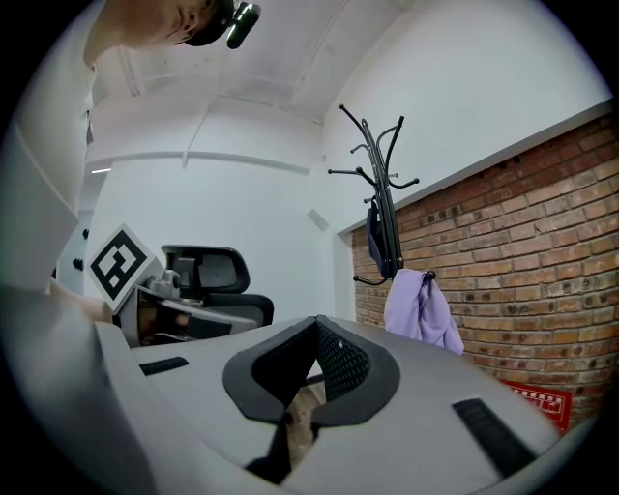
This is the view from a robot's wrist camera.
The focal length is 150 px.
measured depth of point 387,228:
44.1 centimeters
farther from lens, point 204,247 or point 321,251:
Point 321,251
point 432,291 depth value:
28.3 centimeters
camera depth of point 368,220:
53.9 centimeters
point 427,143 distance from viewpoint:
50.5 centimeters
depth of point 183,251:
34.9 centimeters
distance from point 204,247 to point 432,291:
62.7 centimeters
